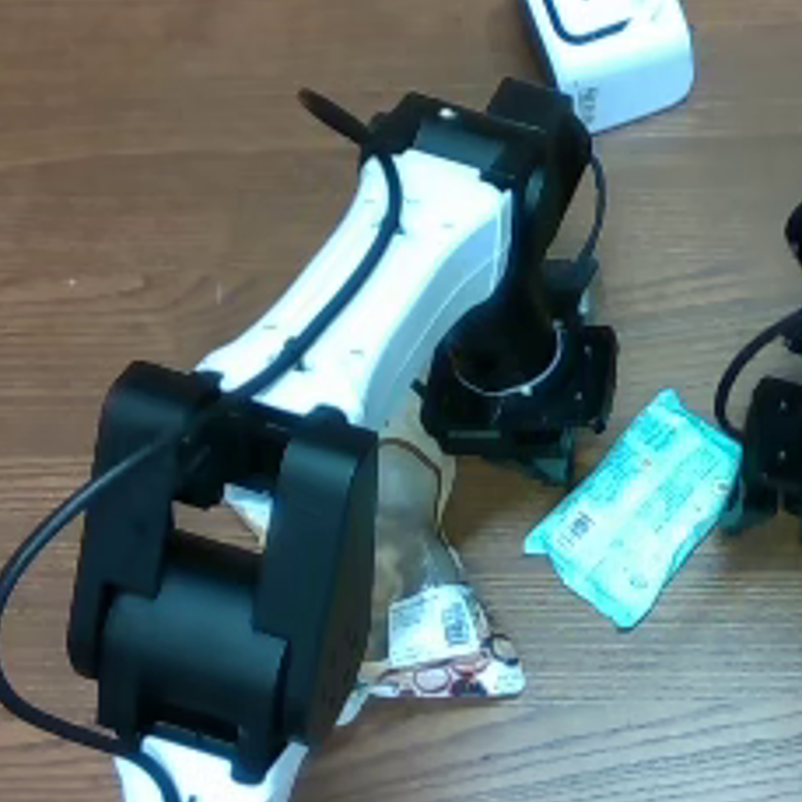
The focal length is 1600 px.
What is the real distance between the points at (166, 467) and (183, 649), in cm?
6.5
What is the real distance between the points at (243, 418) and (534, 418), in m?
0.291
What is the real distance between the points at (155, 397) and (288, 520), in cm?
6.2
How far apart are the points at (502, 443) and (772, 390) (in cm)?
14.6
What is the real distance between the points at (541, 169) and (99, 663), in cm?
28.6
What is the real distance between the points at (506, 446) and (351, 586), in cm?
29.6
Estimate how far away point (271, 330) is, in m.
0.579
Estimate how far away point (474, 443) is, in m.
0.850
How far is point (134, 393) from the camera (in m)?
0.539
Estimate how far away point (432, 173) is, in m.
0.666
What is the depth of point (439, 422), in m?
0.847
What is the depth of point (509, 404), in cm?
82.7
